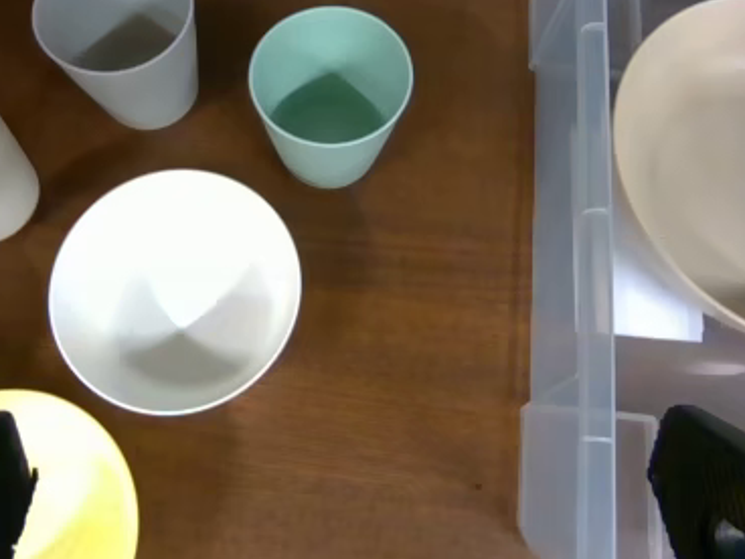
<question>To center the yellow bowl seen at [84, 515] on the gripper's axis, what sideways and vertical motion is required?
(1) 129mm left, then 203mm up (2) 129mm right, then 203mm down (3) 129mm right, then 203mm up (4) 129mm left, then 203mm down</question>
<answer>4</answer>
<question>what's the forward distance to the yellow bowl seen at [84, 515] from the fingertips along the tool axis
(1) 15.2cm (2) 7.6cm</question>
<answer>1</answer>
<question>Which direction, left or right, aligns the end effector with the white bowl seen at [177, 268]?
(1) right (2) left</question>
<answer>2</answer>
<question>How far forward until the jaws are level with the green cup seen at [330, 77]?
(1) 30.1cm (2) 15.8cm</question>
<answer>1</answer>
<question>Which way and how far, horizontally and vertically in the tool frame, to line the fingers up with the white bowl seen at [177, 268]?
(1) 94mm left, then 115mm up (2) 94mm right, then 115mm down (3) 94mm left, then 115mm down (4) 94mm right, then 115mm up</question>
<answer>3</answer>
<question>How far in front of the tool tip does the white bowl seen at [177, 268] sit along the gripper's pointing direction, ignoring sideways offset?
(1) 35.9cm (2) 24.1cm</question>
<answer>2</answer>
